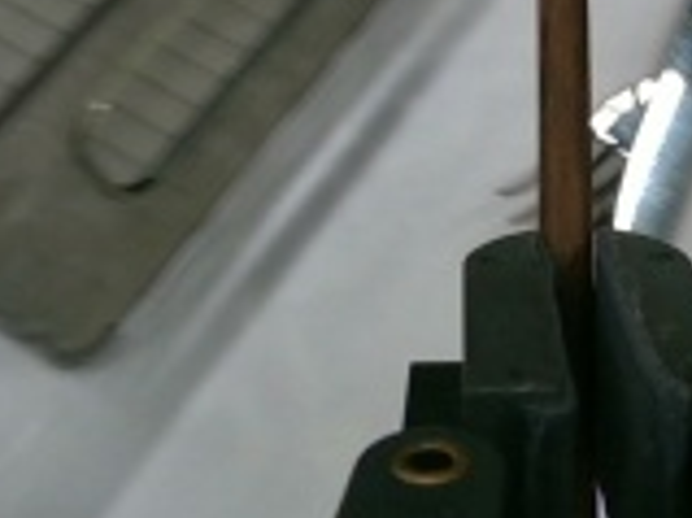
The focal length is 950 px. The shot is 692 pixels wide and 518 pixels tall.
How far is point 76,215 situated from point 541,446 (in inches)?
5.50

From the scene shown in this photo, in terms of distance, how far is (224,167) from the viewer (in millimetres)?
228

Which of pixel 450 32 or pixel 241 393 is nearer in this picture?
pixel 241 393

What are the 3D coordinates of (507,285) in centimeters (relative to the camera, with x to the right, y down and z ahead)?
(1.5, 0.2, 8.8)

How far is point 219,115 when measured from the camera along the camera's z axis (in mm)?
215

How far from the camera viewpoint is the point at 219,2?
0.636 ft

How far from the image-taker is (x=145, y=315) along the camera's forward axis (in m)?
0.230

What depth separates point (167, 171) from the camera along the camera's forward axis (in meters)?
0.209

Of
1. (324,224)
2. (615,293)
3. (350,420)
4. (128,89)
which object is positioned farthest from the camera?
(324,224)

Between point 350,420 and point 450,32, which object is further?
point 450,32

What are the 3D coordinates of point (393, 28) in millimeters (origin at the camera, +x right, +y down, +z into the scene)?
(13, -61, 252)

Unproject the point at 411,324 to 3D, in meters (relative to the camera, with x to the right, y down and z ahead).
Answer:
(0.016, 0.015, 0.217)

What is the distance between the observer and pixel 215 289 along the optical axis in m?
0.230

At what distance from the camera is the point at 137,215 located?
0.209m

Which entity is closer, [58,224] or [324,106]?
[58,224]

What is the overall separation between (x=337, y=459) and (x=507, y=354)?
13.5 cm

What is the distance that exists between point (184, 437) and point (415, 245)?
67mm

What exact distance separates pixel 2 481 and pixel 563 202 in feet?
0.550

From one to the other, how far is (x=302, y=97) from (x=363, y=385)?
2.97 inches

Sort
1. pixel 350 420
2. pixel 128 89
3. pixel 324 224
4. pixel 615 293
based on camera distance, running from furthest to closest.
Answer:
pixel 324 224 > pixel 350 420 > pixel 128 89 > pixel 615 293

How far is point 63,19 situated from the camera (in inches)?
10.61

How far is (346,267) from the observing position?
8.90 inches
